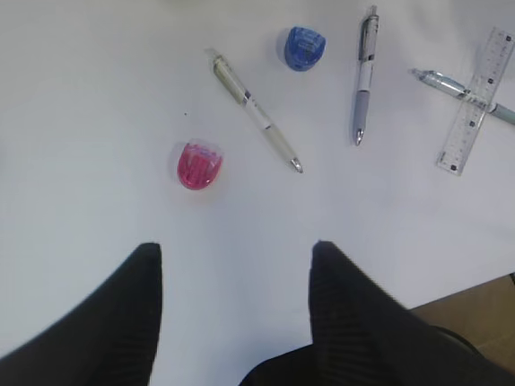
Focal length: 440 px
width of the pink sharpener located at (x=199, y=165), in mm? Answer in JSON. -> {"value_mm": 39}
